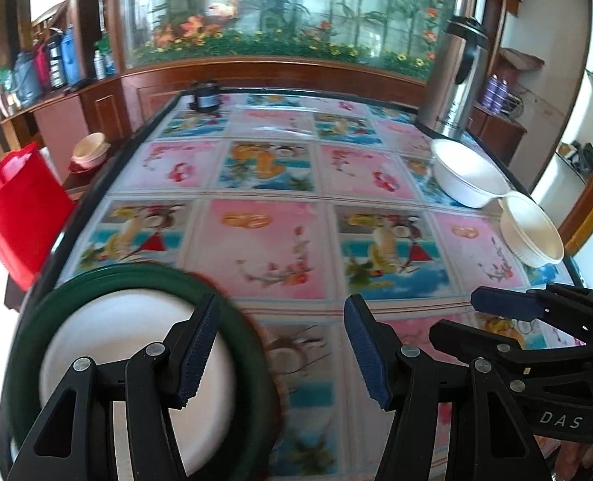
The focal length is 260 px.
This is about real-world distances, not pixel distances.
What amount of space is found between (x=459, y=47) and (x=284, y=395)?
623 mm

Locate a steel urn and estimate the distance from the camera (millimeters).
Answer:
(459, 82), 381 millimeters

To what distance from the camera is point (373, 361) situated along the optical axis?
0.079 m

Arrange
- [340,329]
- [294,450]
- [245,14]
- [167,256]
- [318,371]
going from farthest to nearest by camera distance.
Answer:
[245,14] → [167,256] → [340,329] → [318,371] → [294,450]

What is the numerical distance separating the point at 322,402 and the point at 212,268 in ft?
0.502

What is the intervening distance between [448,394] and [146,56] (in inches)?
59.44

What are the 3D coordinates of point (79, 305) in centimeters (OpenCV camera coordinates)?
(-15.6, 4.8, 13.9)

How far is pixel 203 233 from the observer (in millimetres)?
263

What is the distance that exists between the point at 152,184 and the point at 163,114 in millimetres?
264

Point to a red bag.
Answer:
(15, 210)

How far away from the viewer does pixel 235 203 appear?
297 millimetres

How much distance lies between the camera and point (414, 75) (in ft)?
3.642

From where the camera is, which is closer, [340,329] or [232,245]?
[340,329]

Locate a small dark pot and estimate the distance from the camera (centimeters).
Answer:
[205, 95], 44.8 centimeters

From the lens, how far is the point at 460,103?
43.2cm

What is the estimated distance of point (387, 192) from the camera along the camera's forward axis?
344 millimetres

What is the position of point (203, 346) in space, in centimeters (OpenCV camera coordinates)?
(-3.5, 4.1, 9.0)

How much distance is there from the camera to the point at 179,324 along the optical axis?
9.0 centimetres

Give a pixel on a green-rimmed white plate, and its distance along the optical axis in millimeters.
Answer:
(122, 342), 146 millimeters

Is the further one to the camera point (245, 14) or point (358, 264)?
point (245, 14)

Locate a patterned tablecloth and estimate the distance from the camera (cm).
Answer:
(284, 235), 27.2 cm

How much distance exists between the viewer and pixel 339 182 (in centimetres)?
34.4
